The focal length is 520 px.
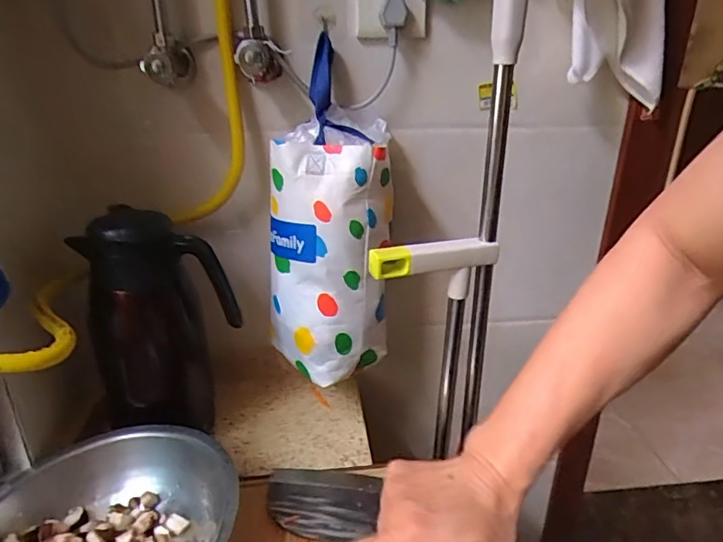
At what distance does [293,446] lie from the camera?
65.1cm

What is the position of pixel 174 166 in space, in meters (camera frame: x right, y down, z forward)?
(-0.251, -0.140, 0.699)

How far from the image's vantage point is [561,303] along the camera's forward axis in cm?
80.8

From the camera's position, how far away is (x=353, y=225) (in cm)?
57.8

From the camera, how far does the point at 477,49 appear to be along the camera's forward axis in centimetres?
63.8

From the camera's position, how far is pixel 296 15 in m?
0.678

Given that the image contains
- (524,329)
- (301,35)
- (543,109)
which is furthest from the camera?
(524,329)

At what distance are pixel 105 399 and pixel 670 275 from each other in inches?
23.21

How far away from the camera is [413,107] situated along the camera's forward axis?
2.141 feet

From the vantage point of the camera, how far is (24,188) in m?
0.666

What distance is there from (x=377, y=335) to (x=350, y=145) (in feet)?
0.774

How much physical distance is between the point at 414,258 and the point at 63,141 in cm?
45.7

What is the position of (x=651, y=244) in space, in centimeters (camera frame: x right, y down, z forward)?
(20.0, -1.8, 35.9)

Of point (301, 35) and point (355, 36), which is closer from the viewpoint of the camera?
point (355, 36)

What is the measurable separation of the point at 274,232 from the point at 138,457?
0.285 meters

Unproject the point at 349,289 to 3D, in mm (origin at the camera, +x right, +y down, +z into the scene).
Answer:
(-14, 21, 605)

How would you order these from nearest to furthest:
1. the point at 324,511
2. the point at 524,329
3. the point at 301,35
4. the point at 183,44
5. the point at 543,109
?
the point at 324,511 → the point at 183,44 → the point at 543,109 → the point at 301,35 → the point at 524,329

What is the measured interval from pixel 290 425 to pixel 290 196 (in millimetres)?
307

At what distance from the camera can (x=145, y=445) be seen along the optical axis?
1.836 feet

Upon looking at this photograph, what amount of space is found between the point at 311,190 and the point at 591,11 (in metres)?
0.374

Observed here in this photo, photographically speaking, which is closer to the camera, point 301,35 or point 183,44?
point 183,44

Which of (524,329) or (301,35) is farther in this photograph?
(524,329)

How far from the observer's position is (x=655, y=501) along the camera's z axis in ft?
4.765
